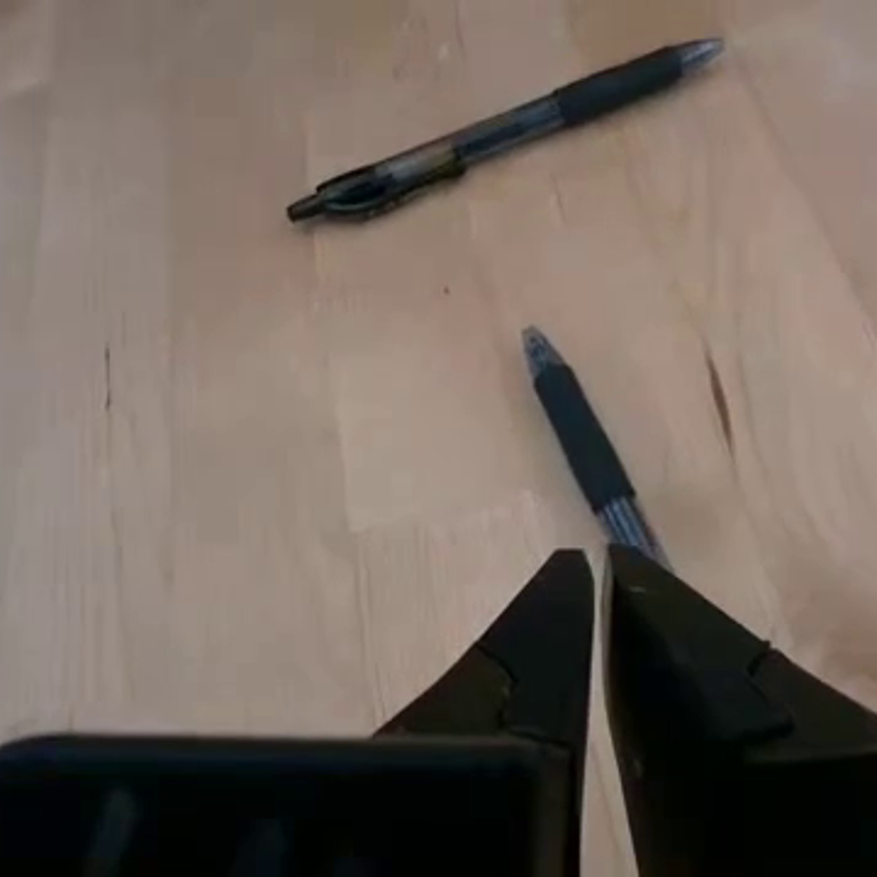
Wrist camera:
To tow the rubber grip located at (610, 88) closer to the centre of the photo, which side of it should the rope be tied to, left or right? left
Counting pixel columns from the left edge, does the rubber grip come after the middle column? yes
